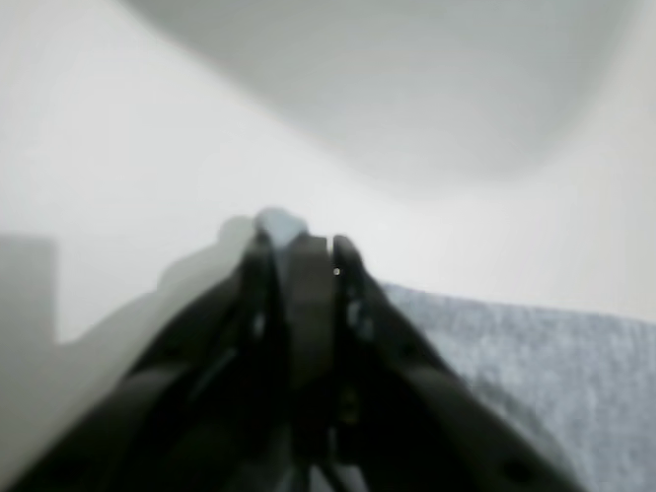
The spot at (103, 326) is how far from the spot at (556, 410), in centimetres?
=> around 11.2cm
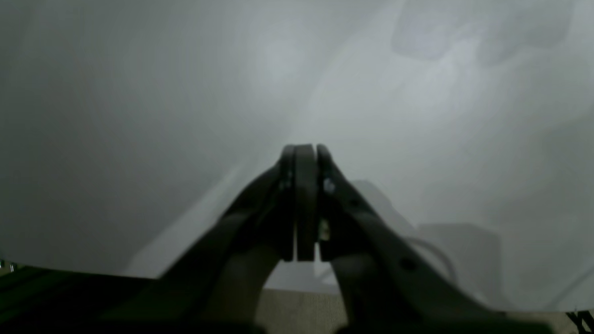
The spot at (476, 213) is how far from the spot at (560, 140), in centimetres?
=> around 6.0cm
